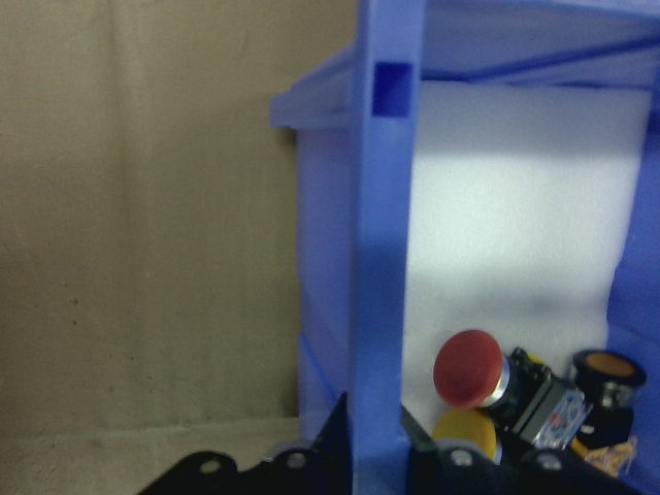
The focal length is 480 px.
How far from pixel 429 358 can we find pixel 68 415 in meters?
0.195

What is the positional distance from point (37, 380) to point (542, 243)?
10.84 inches

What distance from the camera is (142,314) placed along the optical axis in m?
0.248

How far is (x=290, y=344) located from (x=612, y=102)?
0.698 ft

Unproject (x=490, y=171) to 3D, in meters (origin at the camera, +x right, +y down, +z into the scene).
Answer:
(0.079, -0.038, 0.240)

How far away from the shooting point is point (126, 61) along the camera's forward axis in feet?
0.719

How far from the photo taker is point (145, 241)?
9.43 inches

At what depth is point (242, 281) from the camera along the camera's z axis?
0.833 feet

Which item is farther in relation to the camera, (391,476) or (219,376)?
(219,376)

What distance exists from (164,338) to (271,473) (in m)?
0.163

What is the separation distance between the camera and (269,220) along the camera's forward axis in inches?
9.80

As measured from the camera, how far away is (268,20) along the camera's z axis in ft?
0.743

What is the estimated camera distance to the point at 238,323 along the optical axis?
259 mm

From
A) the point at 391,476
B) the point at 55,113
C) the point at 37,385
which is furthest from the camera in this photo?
the point at 37,385

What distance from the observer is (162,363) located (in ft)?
0.840

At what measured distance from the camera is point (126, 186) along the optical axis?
0.232 meters

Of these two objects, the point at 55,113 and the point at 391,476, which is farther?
the point at 55,113

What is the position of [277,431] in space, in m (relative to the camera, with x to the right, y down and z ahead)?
(-0.033, 0.108, 0.279)

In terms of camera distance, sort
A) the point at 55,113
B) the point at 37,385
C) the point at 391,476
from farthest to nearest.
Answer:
the point at 37,385 → the point at 55,113 → the point at 391,476

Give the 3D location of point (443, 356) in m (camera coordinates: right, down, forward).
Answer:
(0.059, 0.058, 0.254)

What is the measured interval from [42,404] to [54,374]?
0.060 ft

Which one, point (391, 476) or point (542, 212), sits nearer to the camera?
point (391, 476)

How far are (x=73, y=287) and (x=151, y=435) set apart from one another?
9.3 centimetres
